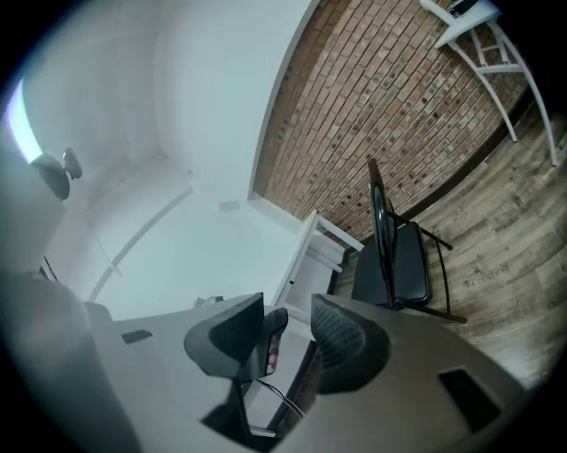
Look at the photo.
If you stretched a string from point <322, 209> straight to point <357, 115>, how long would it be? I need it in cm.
84.1 centimeters
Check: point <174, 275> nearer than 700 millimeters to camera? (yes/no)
no
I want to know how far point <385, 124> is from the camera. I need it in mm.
577 millimeters
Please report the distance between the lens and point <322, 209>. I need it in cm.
128.5 centimeters
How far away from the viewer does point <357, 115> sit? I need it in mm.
622 millimeters
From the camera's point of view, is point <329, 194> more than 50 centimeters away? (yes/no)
yes
